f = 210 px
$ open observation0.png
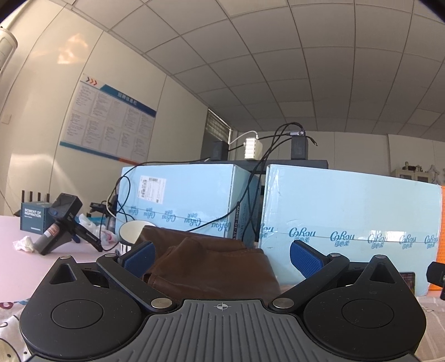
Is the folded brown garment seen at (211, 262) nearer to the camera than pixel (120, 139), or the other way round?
The folded brown garment seen at (211, 262)
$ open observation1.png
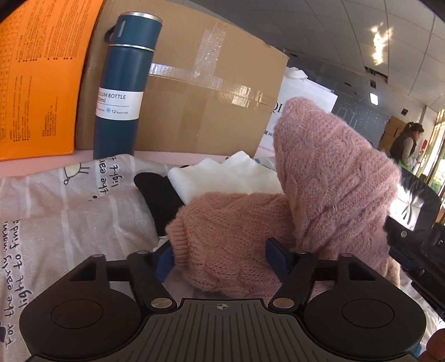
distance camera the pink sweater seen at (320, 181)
12 cm
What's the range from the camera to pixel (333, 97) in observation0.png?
259 cm
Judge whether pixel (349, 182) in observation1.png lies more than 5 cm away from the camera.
Yes
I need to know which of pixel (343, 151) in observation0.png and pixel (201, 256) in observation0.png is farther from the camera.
Pixel (343, 151) in observation0.png
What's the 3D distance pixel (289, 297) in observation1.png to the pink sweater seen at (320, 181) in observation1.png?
8 cm
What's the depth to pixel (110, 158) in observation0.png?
204 cm
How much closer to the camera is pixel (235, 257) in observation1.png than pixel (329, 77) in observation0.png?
202 cm
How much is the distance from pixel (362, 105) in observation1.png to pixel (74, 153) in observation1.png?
661 cm
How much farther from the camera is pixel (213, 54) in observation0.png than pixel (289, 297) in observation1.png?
207 cm
